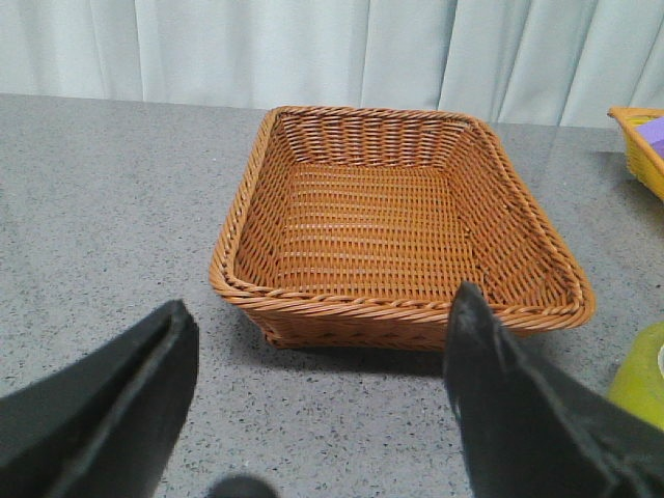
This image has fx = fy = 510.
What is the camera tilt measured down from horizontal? 35°
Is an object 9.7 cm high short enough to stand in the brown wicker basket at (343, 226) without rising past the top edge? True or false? false
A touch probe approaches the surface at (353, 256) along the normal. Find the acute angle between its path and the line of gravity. 1°
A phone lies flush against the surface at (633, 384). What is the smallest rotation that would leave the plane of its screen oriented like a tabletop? 89°
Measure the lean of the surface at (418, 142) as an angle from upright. 14°
